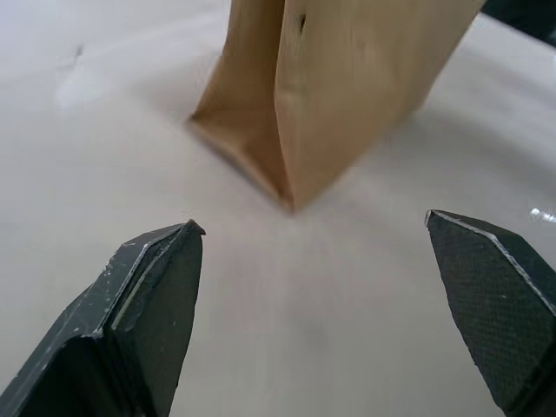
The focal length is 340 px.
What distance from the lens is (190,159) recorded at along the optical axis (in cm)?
20.4

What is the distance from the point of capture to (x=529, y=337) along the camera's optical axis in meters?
0.061

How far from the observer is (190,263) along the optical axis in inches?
3.40

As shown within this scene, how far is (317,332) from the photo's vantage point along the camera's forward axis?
0.148 metres

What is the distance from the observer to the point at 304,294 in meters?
0.162

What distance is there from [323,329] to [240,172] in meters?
0.103

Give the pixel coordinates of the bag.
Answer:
[339,88]

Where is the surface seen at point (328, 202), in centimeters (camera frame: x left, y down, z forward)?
(-3.1, -0.4, 20.6)

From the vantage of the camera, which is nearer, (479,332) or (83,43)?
(479,332)

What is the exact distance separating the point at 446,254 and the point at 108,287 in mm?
81

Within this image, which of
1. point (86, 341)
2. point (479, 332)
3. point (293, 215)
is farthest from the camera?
point (293, 215)

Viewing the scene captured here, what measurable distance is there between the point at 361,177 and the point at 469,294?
15.5 cm

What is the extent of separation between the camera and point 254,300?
5.97 inches

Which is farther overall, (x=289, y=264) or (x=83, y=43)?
(x=83, y=43)

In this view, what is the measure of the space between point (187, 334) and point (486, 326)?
0.067m

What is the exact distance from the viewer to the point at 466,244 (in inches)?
3.20

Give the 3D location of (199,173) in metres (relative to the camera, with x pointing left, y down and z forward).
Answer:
(0.045, -0.021, 0.198)

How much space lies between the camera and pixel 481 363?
0.074 metres
